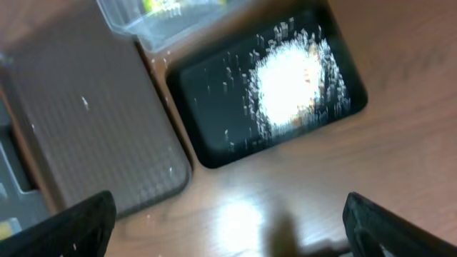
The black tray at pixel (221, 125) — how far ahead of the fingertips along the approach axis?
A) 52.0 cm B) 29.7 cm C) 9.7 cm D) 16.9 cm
B) 29.7 cm
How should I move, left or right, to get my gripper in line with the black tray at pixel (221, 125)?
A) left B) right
A) left
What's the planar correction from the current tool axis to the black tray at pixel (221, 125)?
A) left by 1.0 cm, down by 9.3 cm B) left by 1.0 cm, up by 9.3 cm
A) left by 1.0 cm, down by 9.3 cm
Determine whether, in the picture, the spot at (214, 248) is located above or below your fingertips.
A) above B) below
B) below
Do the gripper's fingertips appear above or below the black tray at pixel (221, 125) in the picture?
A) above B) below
B) below
